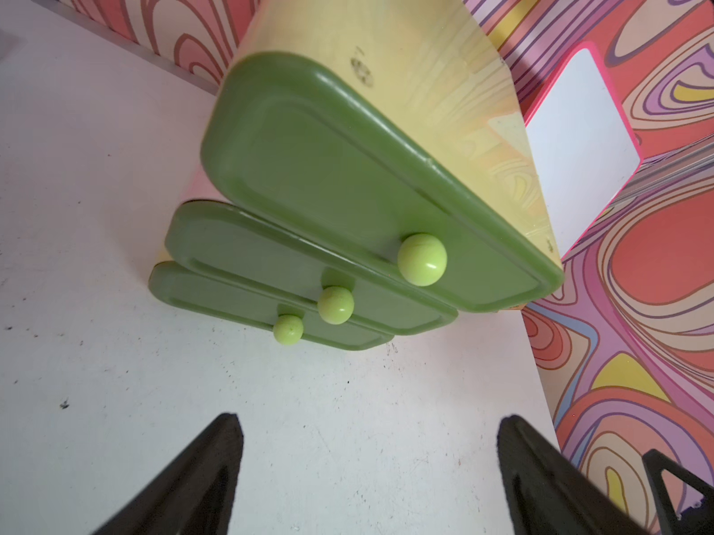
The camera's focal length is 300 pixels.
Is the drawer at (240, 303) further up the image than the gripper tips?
Yes.
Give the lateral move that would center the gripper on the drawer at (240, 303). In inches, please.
It's 4 inches to the left.
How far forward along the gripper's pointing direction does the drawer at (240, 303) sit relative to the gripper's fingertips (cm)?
12 centimetres or so.
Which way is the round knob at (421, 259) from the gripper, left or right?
My answer: right.
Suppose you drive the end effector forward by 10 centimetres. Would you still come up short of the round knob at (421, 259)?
no
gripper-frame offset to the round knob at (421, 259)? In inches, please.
It's 1 inch to the right, 1 inch up and 3 inches forward.
